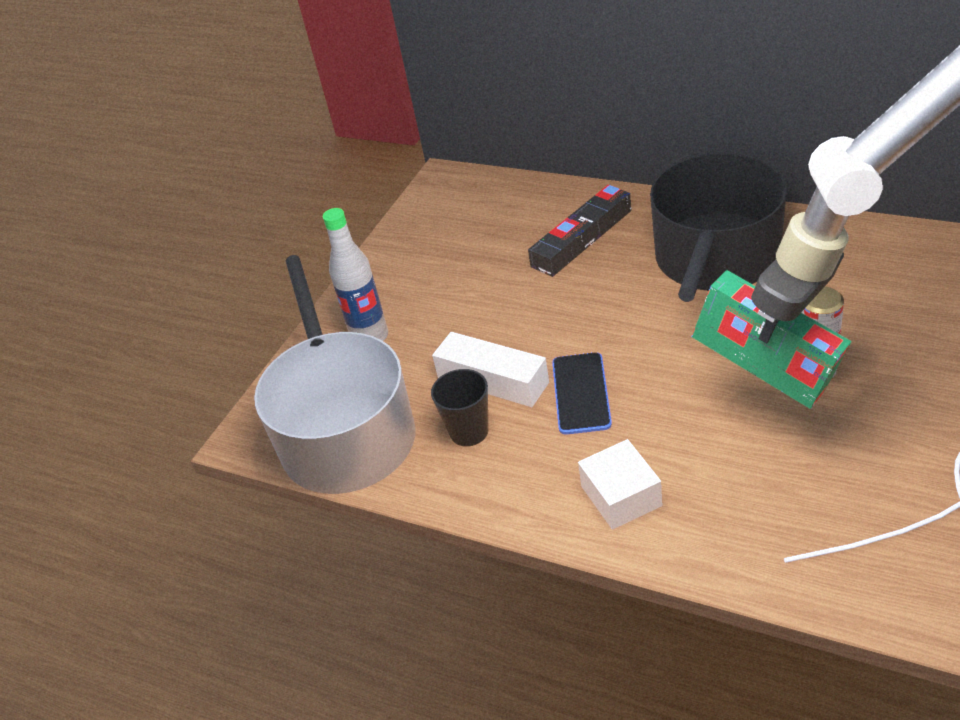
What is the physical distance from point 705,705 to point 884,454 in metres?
0.890

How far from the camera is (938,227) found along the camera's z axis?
163.4 cm

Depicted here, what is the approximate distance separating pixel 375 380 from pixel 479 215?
43.9 centimetres

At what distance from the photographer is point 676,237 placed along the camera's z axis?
5.148ft

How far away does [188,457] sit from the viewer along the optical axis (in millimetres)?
2735

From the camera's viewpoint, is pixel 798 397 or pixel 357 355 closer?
pixel 798 397

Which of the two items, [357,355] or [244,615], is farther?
[244,615]

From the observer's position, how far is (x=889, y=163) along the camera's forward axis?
42.43 inches

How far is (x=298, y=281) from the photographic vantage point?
1557 millimetres

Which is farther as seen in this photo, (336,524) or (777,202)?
(336,524)

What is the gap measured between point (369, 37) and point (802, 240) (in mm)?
2553

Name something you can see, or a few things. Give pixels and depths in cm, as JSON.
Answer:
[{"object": "box", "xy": [620, 484], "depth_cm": 130.2}, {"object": "pot", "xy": [334, 402], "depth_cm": 155.1}]

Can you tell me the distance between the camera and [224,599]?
239.1 cm

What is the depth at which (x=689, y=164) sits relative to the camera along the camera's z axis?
1671 millimetres

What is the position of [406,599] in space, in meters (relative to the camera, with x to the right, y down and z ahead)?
(-0.160, 0.522, 2.316)

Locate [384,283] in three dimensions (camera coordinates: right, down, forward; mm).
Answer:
(-157, -126, 1743)

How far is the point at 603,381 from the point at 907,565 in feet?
1.532

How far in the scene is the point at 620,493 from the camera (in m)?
1.292
